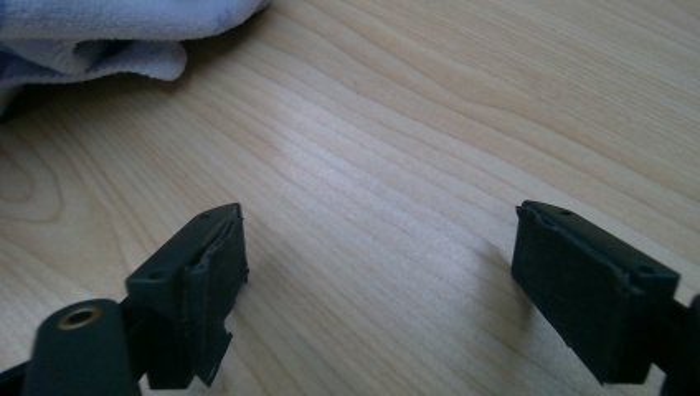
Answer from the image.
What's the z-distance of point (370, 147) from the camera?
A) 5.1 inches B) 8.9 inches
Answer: A
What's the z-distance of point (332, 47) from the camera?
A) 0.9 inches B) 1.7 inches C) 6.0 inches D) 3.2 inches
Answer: C
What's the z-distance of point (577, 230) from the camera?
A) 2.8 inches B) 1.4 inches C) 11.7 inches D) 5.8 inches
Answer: A
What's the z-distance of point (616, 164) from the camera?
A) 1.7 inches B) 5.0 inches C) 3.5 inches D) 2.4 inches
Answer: B
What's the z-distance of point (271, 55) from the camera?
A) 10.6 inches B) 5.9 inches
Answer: B
